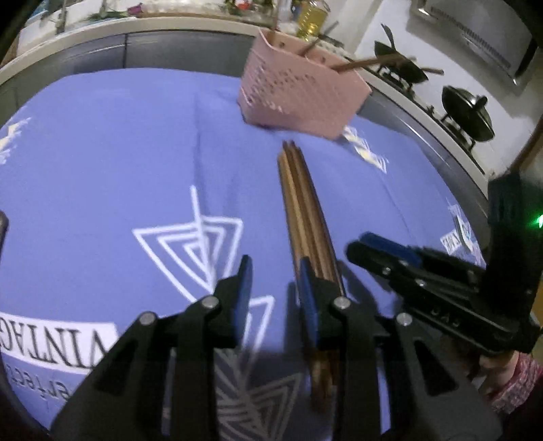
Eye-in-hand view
distance from camera to pixel x=292, y=186 (centimeters)? No need to be exact. Leave out the unit. 20
Can you estimate how far pixel x=226, y=126 is from pixel x=292, y=186 (centimeters)? No need to be exact. Leave out the unit. 11
Range to pixel x=343, y=82 (centimeters)? No need to be exact. Leave out the unit. 22
Give me the depth of pixel x=348, y=167. Answer in centimeters. No need to be exact. Leave out the unit. 27
Distance of pixel x=168, y=171 from the lens (centimeters)? No need to be exact. Leave out the unit. 16
Check the photo: how much farther is pixel x=394, y=73 than pixel x=142, y=198 (centimeters)? No need to be exact. Leave out the unit. 56
How far is pixel x=226, y=126 from me, looking through this camera (centimeters)? No need to be exact. Leave out the unit. 23
